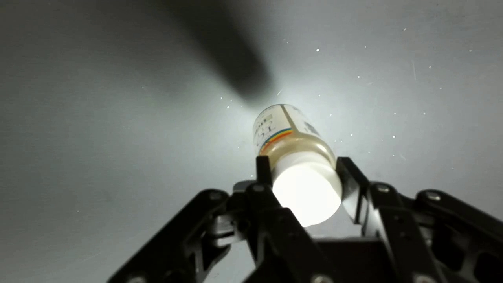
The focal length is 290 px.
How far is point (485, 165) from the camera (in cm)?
40.0
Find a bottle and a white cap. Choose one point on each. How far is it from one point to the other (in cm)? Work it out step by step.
Bottle: pixel (287, 138), depth ≈ 16.9 cm
White cap: pixel (306, 181), depth ≈ 15.1 cm
Difference across the image ≈ 2.4 cm
Depth difference = 16.9 - 15.1 = 1.8 cm
Straight-line distance = sqrt(difference across the image^2 + depth difference^2) = sqrt(2.4^2 + 1.8^2) = 3.0 cm
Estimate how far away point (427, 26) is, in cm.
33.0
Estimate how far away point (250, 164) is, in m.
0.373
